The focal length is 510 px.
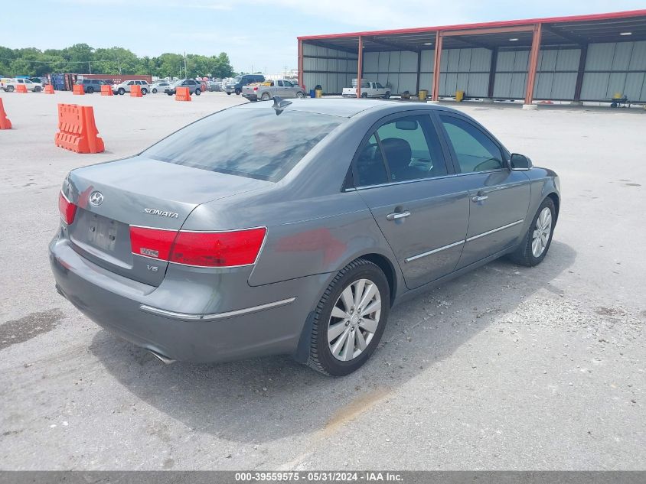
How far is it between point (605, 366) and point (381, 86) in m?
48.5

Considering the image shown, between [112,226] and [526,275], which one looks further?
[526,275]

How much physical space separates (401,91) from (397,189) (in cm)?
5205

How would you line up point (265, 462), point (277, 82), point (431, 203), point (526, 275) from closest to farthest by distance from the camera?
point (265, 462), point (431, 203), point (526, 275), point (277, 82)

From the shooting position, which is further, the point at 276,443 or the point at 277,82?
the point at 277,82

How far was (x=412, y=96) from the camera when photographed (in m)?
49.9

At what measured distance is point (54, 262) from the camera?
10.2 ft

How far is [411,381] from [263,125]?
197cm

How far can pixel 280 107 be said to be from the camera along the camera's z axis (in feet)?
12.5

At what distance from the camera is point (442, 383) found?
314cm

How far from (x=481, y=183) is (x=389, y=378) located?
6.06 ft

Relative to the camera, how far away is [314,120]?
3.45 meters

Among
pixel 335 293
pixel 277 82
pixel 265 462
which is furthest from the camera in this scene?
pixel 277 82

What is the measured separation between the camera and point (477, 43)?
44.2 meters

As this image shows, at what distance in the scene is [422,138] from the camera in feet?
12.7

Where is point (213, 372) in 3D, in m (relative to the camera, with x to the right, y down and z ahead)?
(-0.69, 0.82, 3.19)

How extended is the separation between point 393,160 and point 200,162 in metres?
1.29

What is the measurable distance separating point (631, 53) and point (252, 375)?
46.7 metres

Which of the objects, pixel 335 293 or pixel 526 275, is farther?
pixel 526 275

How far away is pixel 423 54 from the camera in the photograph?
50.0 meters

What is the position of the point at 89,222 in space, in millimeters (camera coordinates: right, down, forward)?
(-1356, -115, 2938)

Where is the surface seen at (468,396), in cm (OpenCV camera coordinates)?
(87, 92, 302)

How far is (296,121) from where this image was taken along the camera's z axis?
11.4 ft
